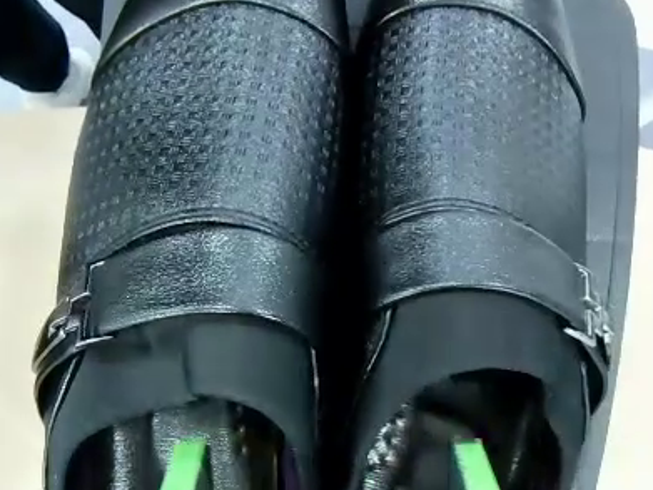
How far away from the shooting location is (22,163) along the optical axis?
11.93 inches

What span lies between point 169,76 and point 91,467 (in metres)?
0.097

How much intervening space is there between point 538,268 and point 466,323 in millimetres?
23

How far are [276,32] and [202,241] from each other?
0.204 ft

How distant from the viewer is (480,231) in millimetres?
137

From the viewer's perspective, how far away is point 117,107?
149mm

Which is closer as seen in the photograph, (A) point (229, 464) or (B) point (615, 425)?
(A) point (229, 464)

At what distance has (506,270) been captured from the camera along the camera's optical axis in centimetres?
13.0

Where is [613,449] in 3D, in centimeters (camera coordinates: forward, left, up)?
(30.1, -16.3, -11.2)

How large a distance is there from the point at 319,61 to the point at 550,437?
113 millimetres

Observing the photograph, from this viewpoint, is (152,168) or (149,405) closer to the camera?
(149,405)

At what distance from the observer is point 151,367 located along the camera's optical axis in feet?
0.388

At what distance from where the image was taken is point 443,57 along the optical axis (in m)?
0.157

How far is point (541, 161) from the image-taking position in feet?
0.506

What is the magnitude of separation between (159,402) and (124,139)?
2.60 inches

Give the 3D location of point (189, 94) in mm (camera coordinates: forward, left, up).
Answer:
(144, 34, 37)

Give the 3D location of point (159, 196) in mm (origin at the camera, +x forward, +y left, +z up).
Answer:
(134, 38, 11)

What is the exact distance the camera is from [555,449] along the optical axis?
5.00 inches

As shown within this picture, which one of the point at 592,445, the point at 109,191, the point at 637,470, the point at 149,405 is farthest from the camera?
the point at 637,470

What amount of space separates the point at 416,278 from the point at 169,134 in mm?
67

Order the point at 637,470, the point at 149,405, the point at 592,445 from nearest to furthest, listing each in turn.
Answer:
the point at 149,405
the point at 592,445
the point at 637,470

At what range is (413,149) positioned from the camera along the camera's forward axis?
0.489 ft

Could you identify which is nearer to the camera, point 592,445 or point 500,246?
point 500,246
